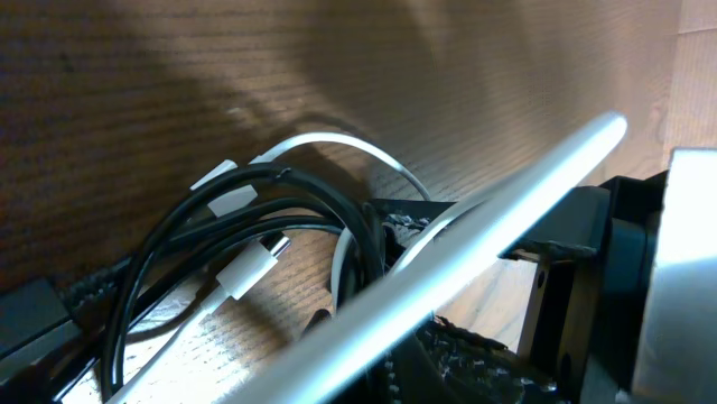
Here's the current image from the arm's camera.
Q1. Estimate depth: pixel (252,124).
A1. 0.109m

Q2. Could you work out the distance between pixel (252,124) and pixel (289,315)?
A2. 0.067m

Q3. How far away from the viewer does pixel (108,54) sit?
A3. 0.083m

Q4. Which of these two is further from the camera: pixel (683,265), pixel (289,315)?
A4. pixel (289,315)

Q5. How far away does pixel (155,249) sit from the point where this was shot?
A5. 0.092m

